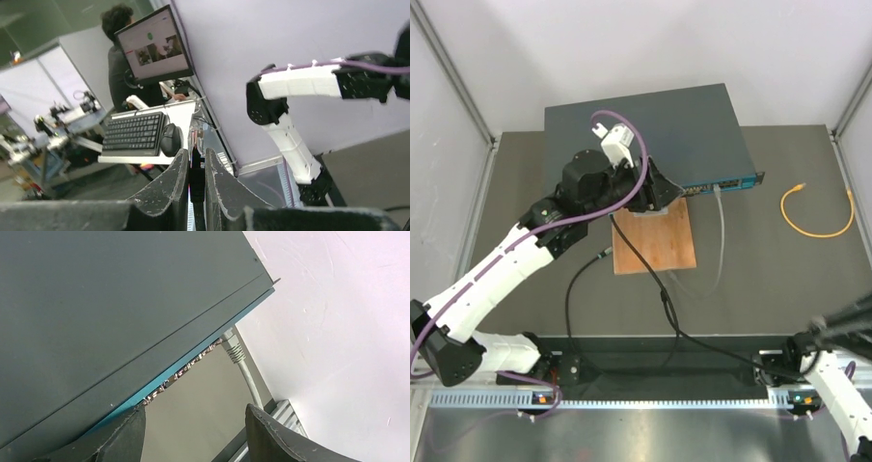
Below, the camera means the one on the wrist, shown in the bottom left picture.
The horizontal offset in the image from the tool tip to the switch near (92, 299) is 5.6 centimeters to the left.
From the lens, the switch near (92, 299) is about 14.7 centimeters away.
